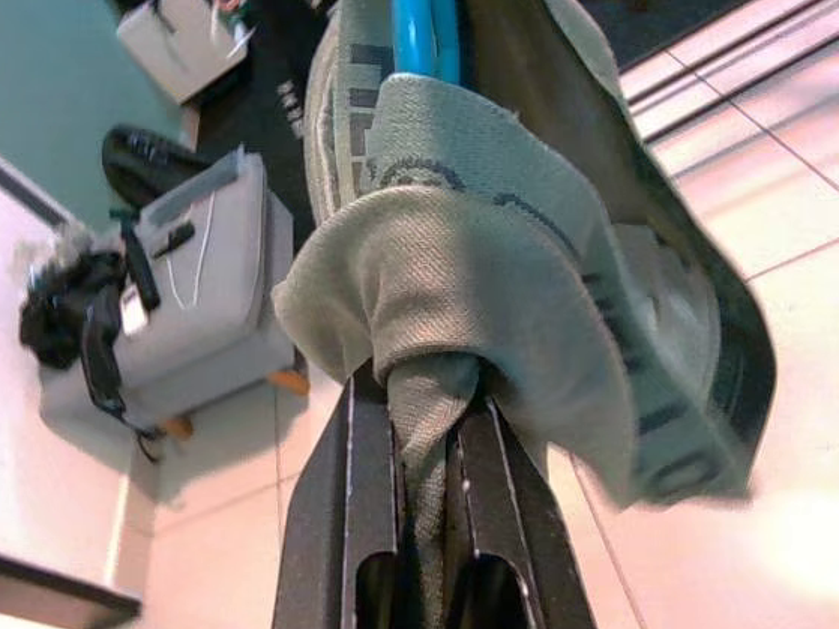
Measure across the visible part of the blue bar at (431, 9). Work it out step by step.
True span ≈ 1.2 cm
Edge pixels: (392, 11), (456, 9)
Span in the image = sqrt((456 - 392)^2 + (11 - 9)^2) = 64 px
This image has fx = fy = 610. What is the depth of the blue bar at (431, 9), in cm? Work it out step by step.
Distance = focal length * true span / span in the image = 610 * 1.2 / 64 = 11.4 cm
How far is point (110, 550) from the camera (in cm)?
109.2
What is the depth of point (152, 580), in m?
1.107
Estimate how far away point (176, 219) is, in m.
1.185
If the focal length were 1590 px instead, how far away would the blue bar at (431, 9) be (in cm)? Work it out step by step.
Distance = focal length * true span / span in the image = 1590 * 1.2 / 64 = 29.8 cm
